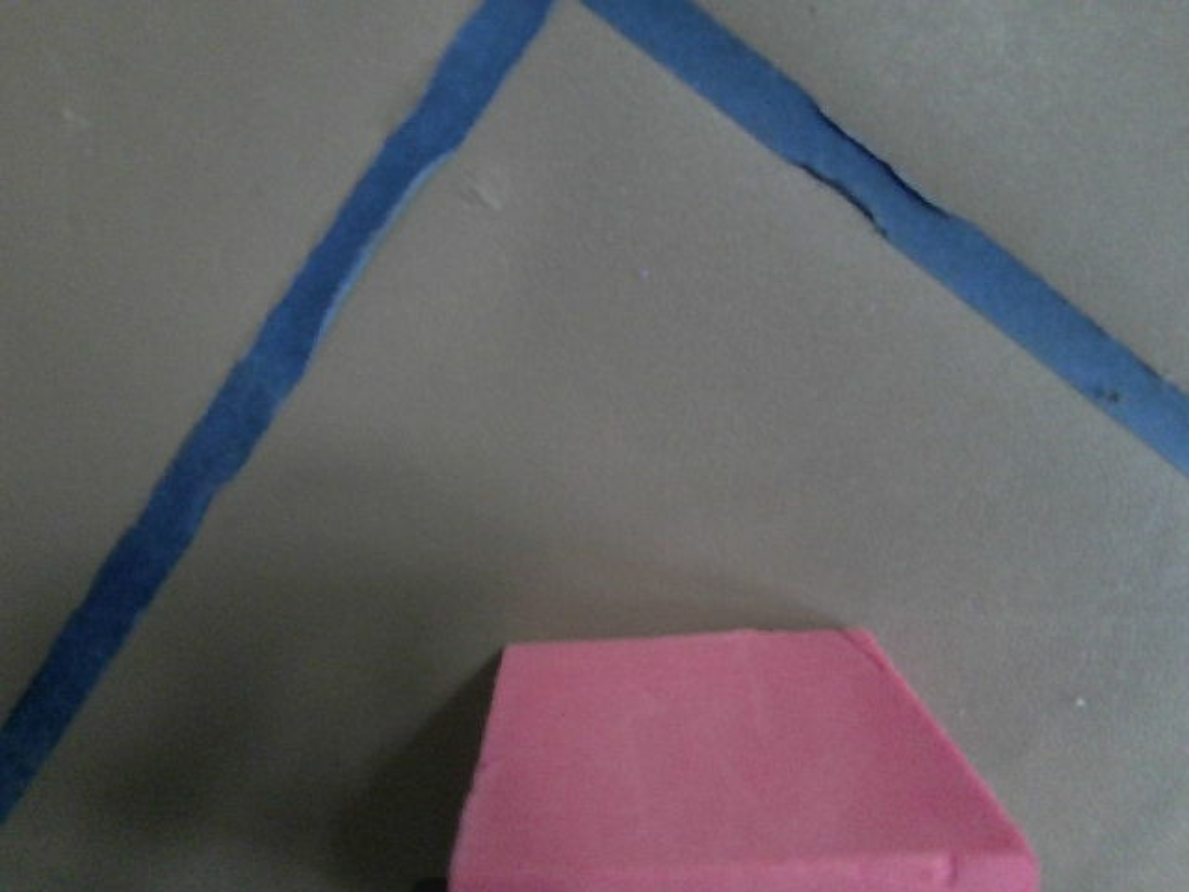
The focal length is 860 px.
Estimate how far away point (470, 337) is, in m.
0.138
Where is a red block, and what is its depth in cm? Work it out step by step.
Position in the image: (744, 764)
Opposite edges: (478, 760), (966, 760)
Apparent span = 966 - 478 = 488 px
True span: about 6.2 cm
Depth = focal length * true span / apparent span = 860 * 6.2 / 488 = 10.9 cm
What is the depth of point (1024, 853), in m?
0.090
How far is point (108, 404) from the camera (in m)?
0.139
